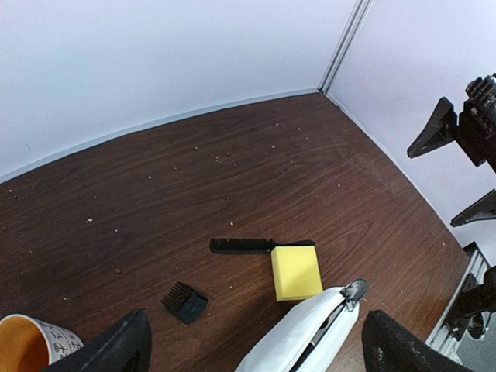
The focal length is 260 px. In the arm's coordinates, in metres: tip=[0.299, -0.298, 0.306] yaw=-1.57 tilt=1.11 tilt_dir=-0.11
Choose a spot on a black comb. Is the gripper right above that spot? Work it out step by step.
Black comb: pixel (184, 302)
Spot straight below the gripper: (212, 356)
Error right in the image ~ -0.045 m
Error up in the image ~ 0.075 m
Image right, in the arm's axes = (cos(yaw), sin(yaw)) = (cos(-1.57), sin(-1.57)) = (0.001, -1.000)
Image up, in the arm's axes = (-sin(yaw), cos(yaw)) = (1.000, 0.001)
Move = error right * image right + error up * image up = -0.045 * (0.001, -1.000) + 0.075 * (1.000, 0.001) = (0.075, 0.045) m
New position = tip + move = (0.299, -0.298) + (0.075, 0.045) = (0.374, -0.253) m
Distance to move = sqrt(0.075**2 + 0.045**2) = 0.087 m
Lined up (within 0.02 m)? 0.087 >= 0.02, so no
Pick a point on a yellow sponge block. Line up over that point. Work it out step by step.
Yellow sponge block: pixel (295, 265)
Spot straight below the gripper: (212, 356)
Error right in the image ~ 0.119 m
Error up in the image ~ 0.144 m
Image right, in the arm's axes = (cos(yaw), sin(yaw)) = (cos(-1.57), sin(-1.57)) = (0.001, -1.000)
Image up, in the arm's axes = (-sin(yaw), cos(yaw)) = (1.000, 0.001)
Move = error right * image right + error up * image up = 0.119 * (0.001, -1.000) + 0.144 * (1.000, 0.001) = (0.144, -0.119) m
New position = tip + move = (0.299, -0.298) + (0.144, -0.119) = (0.443, -0.417) m
Distance to move = sqrt(0.144**2 + (-0.119)**2) = 0.187 m
Lined up to begin with (within 0.02 m)? 0.187 >= 0.02, so no
